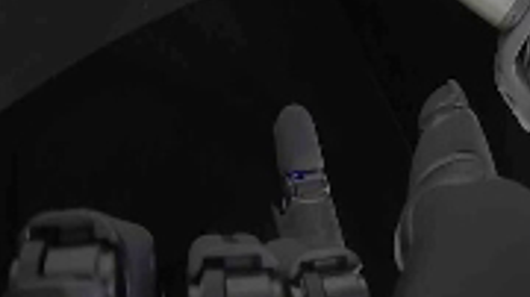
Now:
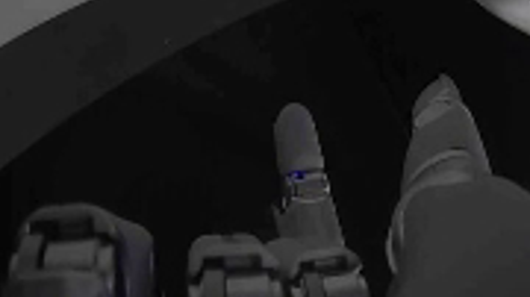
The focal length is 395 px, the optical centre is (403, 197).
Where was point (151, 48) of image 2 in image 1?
[129, 12]
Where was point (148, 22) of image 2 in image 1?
out of view
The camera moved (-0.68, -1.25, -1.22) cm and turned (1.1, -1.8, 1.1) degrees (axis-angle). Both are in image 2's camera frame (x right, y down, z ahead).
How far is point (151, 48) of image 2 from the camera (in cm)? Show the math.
In image 1: (129, 12)
Lens distortion: too large to triangulate
Depth ≈ 30.8 cm
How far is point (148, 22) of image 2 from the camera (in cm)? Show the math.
In image 1: out of view, so can't triangulate
Depth ≈ 26.6 cm
